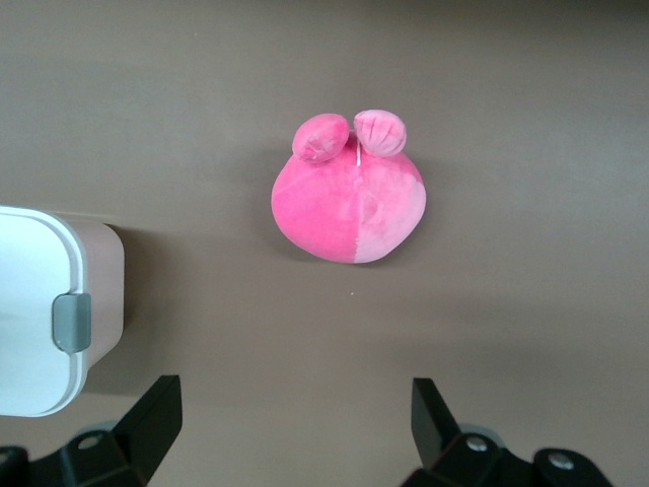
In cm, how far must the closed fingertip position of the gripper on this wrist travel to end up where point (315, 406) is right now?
47.3

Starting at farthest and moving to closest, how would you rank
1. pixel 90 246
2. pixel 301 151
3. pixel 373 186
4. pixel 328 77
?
pixel 328 77, pixel 90 246, pixel 373 186, pixel 301 151

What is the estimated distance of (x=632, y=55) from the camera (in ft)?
1.733

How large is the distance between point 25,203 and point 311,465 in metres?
0.582

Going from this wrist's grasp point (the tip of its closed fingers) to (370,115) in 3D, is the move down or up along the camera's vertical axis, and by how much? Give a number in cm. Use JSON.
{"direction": "up", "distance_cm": 18.6}

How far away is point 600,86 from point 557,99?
0.199 ft

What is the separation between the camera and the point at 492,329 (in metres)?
0.578

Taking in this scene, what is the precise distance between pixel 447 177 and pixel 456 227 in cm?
7.3

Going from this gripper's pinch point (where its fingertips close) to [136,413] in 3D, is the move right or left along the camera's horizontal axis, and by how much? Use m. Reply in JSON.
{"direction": "left", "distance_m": 0.052}

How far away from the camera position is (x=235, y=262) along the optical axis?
1.881 feet

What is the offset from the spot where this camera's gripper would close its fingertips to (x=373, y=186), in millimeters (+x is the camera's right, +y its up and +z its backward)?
(61, 123, -256)

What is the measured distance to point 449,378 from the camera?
589 millimetres

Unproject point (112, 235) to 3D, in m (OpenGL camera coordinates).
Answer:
(-0.297, 0.013, -0.539)

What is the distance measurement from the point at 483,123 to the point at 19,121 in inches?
25.76

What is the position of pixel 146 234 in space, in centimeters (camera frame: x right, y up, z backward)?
(-26.3, 1.5, -57.0)

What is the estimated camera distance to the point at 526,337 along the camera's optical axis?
578mm

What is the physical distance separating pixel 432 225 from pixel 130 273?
1.469 feet

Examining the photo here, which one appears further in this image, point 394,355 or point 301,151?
point 394,355

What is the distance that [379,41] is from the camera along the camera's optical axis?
1.746ft

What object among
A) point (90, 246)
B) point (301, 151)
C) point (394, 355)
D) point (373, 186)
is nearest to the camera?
point (301, 151)

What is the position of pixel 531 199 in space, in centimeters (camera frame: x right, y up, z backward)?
(29.1, 6.5, -55.4)

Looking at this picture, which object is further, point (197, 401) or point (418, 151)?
point (197, 401)

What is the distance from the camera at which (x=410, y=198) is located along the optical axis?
1.486 ft

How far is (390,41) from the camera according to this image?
0.532m

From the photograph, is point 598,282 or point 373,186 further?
point 598,282

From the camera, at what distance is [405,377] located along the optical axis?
59.0cm

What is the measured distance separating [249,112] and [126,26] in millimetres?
205
